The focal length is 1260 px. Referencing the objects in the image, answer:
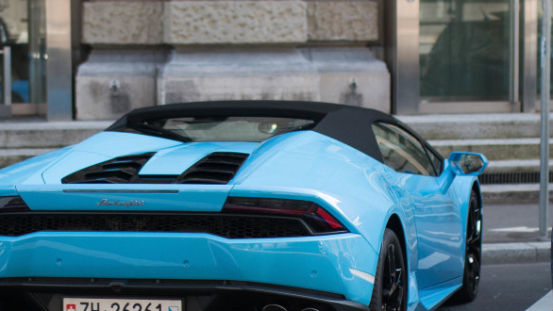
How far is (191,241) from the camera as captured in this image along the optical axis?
14.6ft

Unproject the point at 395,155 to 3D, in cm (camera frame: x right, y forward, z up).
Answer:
(56, 590, 0)

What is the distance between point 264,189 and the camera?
4510mm

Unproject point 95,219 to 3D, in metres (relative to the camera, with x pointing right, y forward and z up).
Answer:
(-0.66, 4.60, -0.23)

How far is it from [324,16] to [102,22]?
227 centimetres

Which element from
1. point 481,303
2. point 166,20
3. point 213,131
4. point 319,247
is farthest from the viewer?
point 166,20

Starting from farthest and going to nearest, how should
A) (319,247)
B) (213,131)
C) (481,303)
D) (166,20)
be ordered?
(166,20) → (481,303) → (213,131) → (319,247)

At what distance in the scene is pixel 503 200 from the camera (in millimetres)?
11720

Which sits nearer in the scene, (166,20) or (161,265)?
(161,265)

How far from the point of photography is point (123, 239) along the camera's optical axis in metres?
4.52

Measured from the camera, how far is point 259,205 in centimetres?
449

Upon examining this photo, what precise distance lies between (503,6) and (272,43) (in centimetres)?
300

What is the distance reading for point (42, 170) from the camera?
4940 mm

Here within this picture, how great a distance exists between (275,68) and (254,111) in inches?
262

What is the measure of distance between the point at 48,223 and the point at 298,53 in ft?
27.0

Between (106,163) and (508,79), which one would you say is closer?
(106,163)

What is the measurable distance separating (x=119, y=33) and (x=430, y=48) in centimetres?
340

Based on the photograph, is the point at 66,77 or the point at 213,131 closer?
the point at 213,131

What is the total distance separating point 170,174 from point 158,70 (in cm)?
788

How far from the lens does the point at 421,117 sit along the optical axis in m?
13.0

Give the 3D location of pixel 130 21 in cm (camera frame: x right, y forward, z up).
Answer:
(-148, 1277, 136)

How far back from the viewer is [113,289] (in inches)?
178

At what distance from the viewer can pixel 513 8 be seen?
1398 cm
